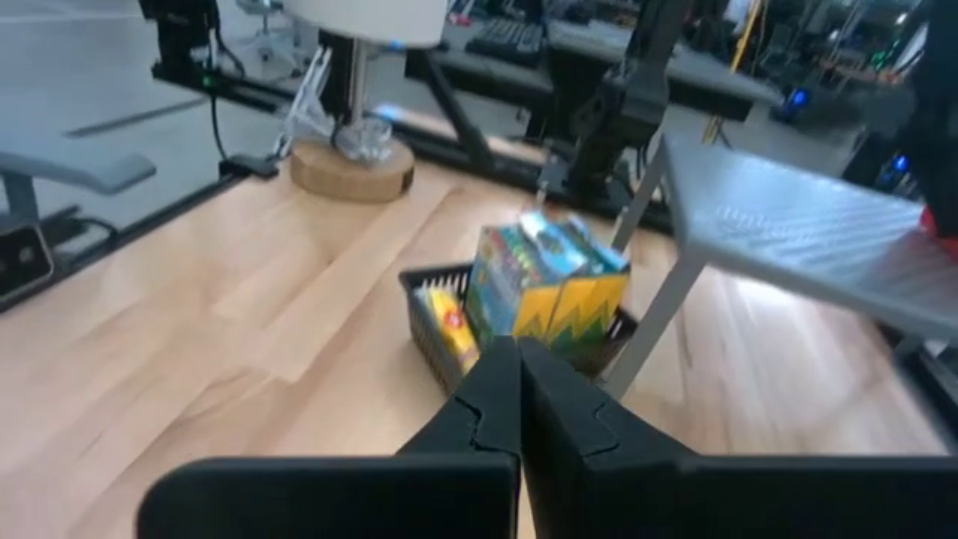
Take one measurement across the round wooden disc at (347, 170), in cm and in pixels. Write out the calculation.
Physical size ≈ 13.4 cm
Edges: (291, 170), (412, 170)
Apparent size = 412 − 291 = 121 px
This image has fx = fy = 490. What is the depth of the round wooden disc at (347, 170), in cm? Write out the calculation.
Distance = focal length × physical size / apparent size = 490 × 13.4 / 121 = 54.3 cm
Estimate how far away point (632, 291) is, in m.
0.52
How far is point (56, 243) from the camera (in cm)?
35.5
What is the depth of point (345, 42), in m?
0.53
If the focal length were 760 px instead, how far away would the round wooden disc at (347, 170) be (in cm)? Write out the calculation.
Distance = focal length × physical size / apparent size = 760 × 13.4 / 121 = 84.2 cm
